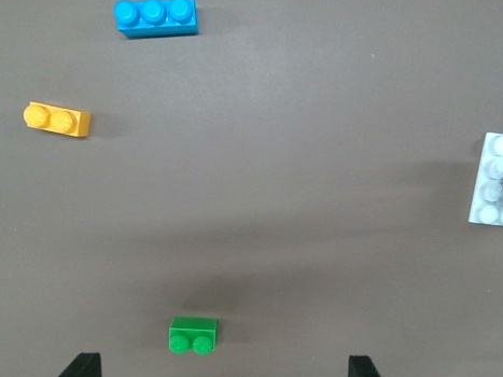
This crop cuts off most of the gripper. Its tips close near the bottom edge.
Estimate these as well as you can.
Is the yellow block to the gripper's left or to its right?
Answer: left
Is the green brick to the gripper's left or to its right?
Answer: left
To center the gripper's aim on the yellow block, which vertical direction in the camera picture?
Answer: up
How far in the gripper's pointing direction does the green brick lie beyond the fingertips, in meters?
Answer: 0.386 meters
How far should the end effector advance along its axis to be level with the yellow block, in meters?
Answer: 0.354 meters
